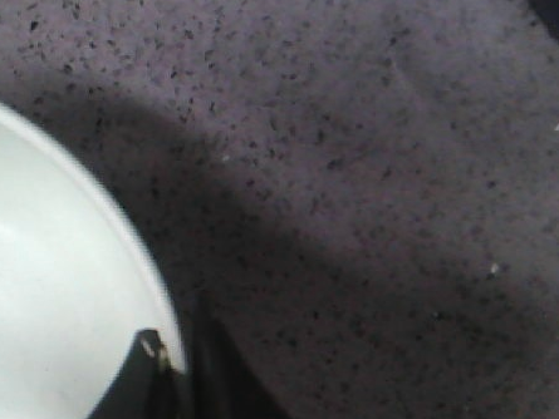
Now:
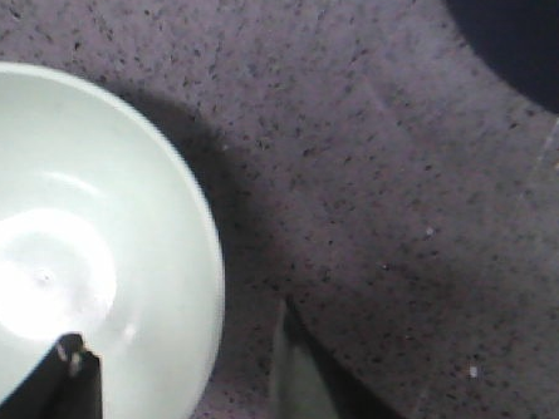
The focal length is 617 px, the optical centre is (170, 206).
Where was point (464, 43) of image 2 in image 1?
[535, 21]
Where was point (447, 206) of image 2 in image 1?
[518, 235]
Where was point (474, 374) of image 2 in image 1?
out of view
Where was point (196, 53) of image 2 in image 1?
[188, 35]
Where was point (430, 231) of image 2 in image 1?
[495, 268]
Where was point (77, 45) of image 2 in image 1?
[34, 25]
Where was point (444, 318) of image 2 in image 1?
[515, 383]
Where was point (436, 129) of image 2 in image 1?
[502, 134]
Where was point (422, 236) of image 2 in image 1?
[485, 275]
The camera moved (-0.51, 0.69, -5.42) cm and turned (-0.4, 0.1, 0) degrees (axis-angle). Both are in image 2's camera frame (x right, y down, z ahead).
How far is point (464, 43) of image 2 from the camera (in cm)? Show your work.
Match in image 1: (535, 21)
Lens distortion: small
With the camera's turn undone = (535, 21) rotated by (0.4, -0.1, 0) degrees = (534, 16)
Shift in x = 534 − 464 = 70 px
Pixels from centre = 534 − 170 = 364 px
Depth = (focal length × move right − pixels from centre × move ahead) ÷ shift = (617 × (-0.51) − 364 × (-5.42)) ÷ 70 = (-314.67 − (-1972.88)) ÷ 70 = 1658.21 ÷ 70 = 23.7 cm
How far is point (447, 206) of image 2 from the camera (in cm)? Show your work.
Match in image 1: (518, 235)
Lens distortion: small
With the camera's turn undone = (518, 235) rotated by (0.4, -0.1, 0) degrees = (516, 231)
Shift in x = 516 − 447 = 69 px
Pixels from centre = 516 − 170 = 346 px
Depth = (focal length × move right − pixels from centre × move ahead) ÷ shift = (617 × (-0.51) − 346 × (-5.42)) ÷ 69 = (-314.67 − (-1875.32)) ÷ 69 = 1560.65 ÷ 69 = 22.6 cm
